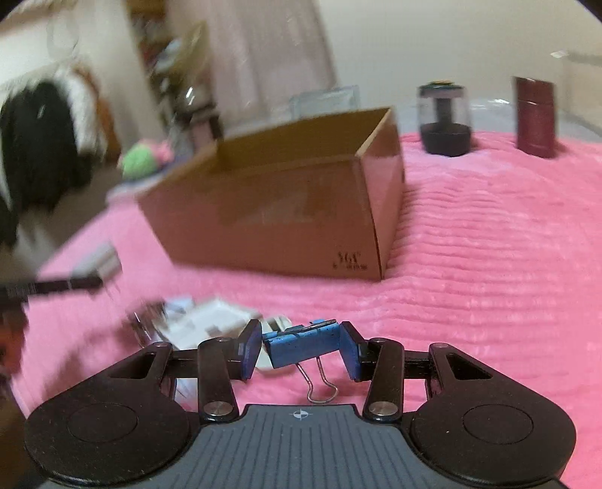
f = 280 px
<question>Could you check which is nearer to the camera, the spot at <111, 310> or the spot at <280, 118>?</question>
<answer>spot at <111, 310></answer>
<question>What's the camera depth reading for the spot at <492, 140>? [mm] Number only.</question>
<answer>522</answer>
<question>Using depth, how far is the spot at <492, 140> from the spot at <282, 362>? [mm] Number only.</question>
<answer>703</answer>
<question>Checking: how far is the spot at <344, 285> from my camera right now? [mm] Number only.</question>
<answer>282</answer>
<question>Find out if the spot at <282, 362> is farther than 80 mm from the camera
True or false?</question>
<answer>true</answer>
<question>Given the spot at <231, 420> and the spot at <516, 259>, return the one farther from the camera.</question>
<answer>spot at <516, 259></answer>
